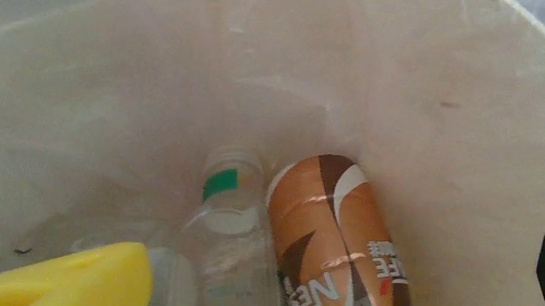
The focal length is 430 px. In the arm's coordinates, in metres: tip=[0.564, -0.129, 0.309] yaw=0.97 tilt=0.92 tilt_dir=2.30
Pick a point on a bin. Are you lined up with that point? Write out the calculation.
Bin: at (184, 10)
Spot straight below the gripper: (260, 273)
Gap right in the image ≈ -0.045 m
Gap up in the image ≈ 0.082 m
Image right, in the arm's axes = (cos(yaw), sin(yaw)) = (cos(0.97), sin(0.97)) = (0.565, 0.825)
Image up, in the arm's axes = (-sin(yaw), cos(yaw)) = (-0.825, 0.565)
Move = gap right × image right + gap up × image up = -0.045 × (0.565, 0.825) + 0.082 × (-0.825, 0.565) = (-0.093, 0.009) m
Goal = tip + move = (0.564, -0.129) + (-0.093, 0.009) = (0.471, -0.120) m
Length of the move = √((-0.093)² + 0.009²) = 0.093 m
Lined up (within 0.02 m)? 0.093 ≥ 0.02, so no
